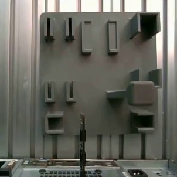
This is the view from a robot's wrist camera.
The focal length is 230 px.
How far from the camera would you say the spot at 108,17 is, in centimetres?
around 42.0 centimetres
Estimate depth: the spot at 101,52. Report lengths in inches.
around 16.3 inches
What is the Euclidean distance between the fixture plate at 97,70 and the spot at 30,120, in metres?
around 0.146 metres
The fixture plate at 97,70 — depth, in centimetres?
around 41.3 centimetres
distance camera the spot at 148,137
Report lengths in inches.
around 16.7 inches
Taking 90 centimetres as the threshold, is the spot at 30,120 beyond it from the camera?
no
